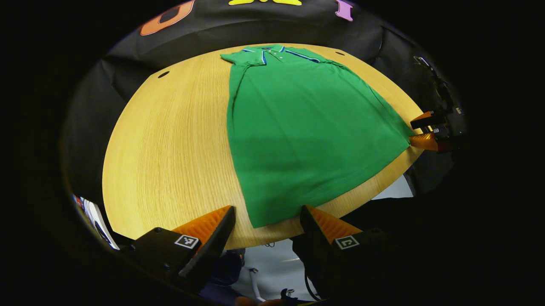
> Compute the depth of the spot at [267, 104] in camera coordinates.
193 mm
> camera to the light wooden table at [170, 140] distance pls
165 mm
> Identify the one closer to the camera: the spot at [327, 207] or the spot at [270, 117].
the spot at [327, 207]
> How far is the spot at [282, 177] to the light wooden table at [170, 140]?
175 mm
